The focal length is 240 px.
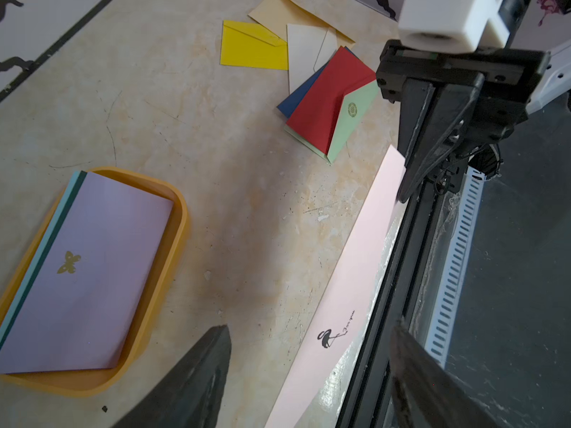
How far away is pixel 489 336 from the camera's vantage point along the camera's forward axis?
14.85 inches

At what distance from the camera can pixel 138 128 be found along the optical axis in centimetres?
43.8

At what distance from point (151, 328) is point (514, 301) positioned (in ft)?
1.900

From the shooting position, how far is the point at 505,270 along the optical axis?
1.326ft

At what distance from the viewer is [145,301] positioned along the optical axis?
369 mm

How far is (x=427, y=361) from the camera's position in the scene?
0.072 metres

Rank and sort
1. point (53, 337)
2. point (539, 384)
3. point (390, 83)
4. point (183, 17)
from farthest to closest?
point (183, 17)
point (539, 384)
point (53, 337)
point (390, 83)

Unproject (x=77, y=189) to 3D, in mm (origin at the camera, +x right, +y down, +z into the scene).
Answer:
(-270, -30, 333)

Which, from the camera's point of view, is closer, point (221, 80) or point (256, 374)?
point (256, 374)

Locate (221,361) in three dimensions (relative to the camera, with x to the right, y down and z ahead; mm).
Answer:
(-24, 52, 95)

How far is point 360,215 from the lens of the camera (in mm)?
133

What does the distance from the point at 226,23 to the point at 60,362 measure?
1.950ft

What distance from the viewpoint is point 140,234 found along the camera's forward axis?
36.6 cm

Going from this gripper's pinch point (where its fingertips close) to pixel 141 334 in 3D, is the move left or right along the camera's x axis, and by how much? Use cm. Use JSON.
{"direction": "left", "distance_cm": 17.7}

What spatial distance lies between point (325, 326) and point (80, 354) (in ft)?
1.096

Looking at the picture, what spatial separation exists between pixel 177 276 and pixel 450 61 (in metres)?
0.405

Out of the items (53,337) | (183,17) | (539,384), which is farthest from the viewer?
(183,17)

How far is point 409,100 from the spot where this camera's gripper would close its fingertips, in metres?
0.163

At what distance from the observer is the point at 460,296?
0.390 metres

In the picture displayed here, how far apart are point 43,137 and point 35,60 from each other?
167mm

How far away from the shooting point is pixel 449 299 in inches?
15.28

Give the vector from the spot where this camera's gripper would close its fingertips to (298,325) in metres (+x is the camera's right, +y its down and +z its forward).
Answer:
(0.014, 0.112, 0.276)

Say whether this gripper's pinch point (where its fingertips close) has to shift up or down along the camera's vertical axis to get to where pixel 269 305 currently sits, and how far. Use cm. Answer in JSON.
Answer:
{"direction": "down", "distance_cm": 8.4}

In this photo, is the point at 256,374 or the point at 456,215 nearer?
the point at 256,374

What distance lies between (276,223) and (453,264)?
1.043 feet

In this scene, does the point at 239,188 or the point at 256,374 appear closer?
the point at 256,374

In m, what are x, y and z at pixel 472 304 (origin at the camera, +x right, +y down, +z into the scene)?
(0.319, 0.144, 0.388)
